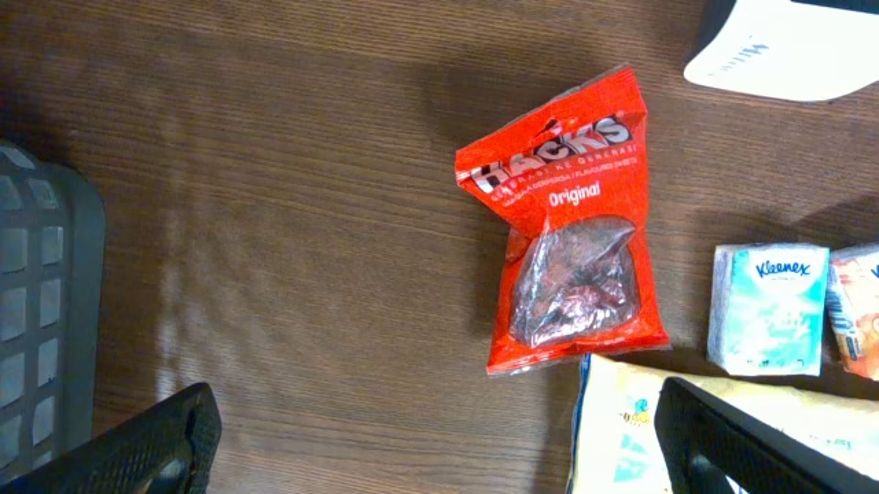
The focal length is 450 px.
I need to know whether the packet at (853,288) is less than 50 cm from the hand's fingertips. yes
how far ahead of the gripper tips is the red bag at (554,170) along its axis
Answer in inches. I'd say 5.8 in.
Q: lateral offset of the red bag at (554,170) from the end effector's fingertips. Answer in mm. It's 57 mm right.
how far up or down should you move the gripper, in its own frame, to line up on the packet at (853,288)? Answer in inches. It's 2.2 in down.
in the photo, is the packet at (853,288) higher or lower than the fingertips In the photo, the packet at (853,288) appears higher than the fingertips.
